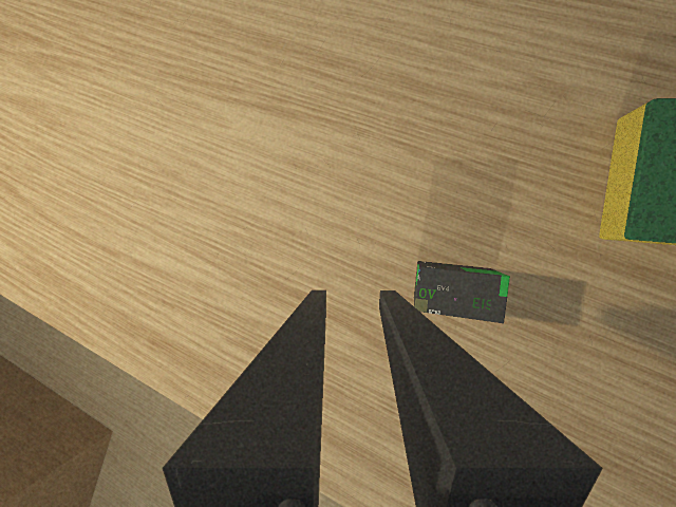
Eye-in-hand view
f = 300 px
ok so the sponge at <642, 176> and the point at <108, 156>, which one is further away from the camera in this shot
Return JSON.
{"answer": "point at <108, 156>"}
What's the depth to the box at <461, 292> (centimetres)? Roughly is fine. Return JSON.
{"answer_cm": 23}
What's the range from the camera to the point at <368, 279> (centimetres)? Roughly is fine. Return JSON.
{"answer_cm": 30}
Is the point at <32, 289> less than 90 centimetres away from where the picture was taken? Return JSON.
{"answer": true}
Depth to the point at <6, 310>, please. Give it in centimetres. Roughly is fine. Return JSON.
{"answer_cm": 144}
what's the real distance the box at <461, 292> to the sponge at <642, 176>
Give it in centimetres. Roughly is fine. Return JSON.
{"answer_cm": 15}
